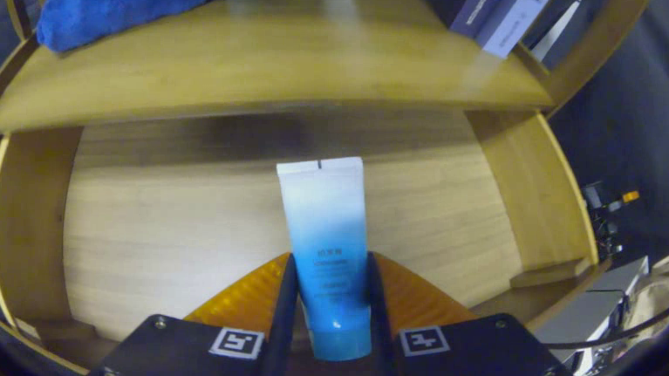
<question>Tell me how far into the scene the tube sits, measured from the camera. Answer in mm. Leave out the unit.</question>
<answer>132</answer>
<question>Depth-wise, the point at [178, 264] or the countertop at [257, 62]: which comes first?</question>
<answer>countertop at [257, 62]</answer>
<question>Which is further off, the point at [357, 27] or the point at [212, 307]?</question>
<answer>point at [357, 27]</answer>
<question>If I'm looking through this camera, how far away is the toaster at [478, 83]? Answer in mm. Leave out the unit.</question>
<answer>Toaster not found.</answer>
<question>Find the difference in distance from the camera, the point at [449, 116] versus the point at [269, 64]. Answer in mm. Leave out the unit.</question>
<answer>165</answer>
